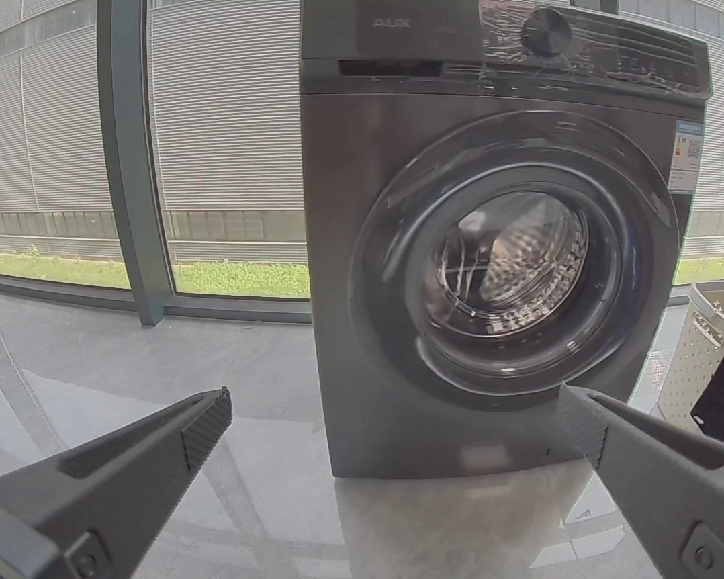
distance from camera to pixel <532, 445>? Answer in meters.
0.624 m

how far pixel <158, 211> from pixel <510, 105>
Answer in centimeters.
120.3 cm

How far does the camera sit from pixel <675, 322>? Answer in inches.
41.2 in

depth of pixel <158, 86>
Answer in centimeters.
93.6 cm

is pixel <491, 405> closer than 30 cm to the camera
No

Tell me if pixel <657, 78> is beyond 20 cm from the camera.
Yes

